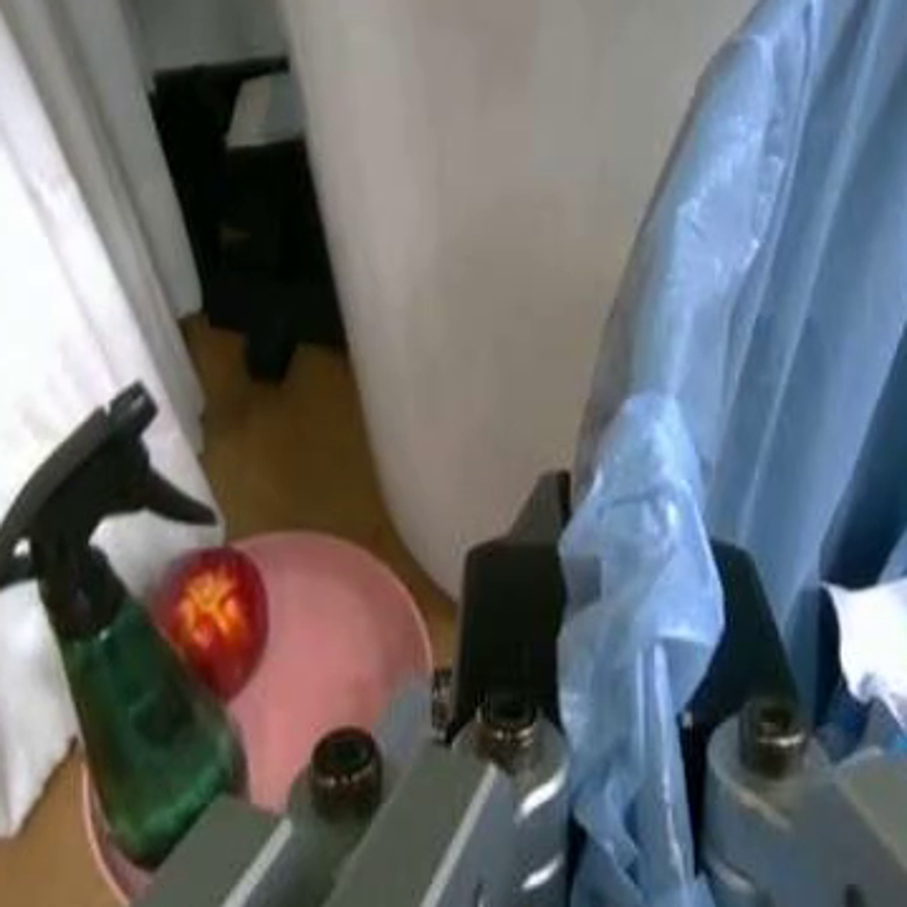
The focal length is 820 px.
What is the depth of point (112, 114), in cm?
53.7
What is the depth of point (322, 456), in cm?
61.5
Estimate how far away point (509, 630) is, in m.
0.111
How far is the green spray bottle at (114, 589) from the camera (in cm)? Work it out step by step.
Physical span: about 18.8 cm
Edges: (38, 468), (240, 791)
Apparent span = sqrt((240 - 38)^2 + (791 - 468)^2) = 381 px
Depth = focal length * physical span / apparent span = 820 * 18.8 / 381 = 40.5 cm
